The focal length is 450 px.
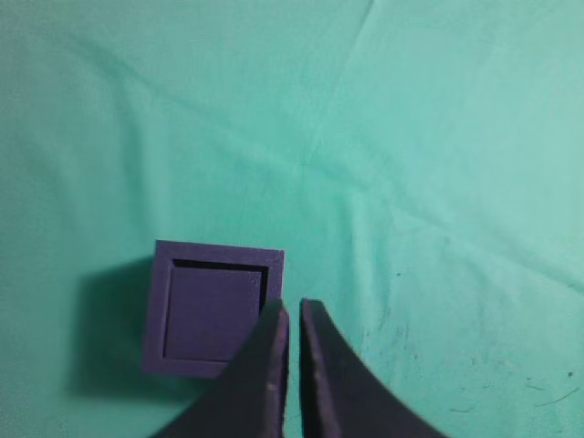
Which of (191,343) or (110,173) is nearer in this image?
(191,343)

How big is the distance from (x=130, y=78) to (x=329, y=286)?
0.23 metres

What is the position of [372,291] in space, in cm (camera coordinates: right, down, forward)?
(6.2, 7.0, 35.3)

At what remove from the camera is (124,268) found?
13.70 inches

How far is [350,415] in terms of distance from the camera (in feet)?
0.22

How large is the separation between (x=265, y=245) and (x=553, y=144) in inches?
9.87

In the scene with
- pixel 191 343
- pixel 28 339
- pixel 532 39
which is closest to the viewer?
pixel 191 343

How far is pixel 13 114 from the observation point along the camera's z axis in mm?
359

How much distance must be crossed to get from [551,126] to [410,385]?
0.24m

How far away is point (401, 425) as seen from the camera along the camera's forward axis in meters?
0.07

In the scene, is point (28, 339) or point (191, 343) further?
point (28, 339)

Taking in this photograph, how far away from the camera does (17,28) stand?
36.7 cm

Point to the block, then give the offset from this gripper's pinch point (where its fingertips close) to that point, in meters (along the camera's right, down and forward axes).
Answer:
(214, 313), offset (-0.047, 0.042, 0.151)

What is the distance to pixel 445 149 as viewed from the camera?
369 millimetres

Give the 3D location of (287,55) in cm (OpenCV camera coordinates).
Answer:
(-0.5, -12.3, 37.3)

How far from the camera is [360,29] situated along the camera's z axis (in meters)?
0.38

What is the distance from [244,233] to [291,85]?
12.8 centimetres

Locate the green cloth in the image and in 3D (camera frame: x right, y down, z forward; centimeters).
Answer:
(438, 137), at (11.9, -5.4, 37.0)

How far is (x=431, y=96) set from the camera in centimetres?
37.3
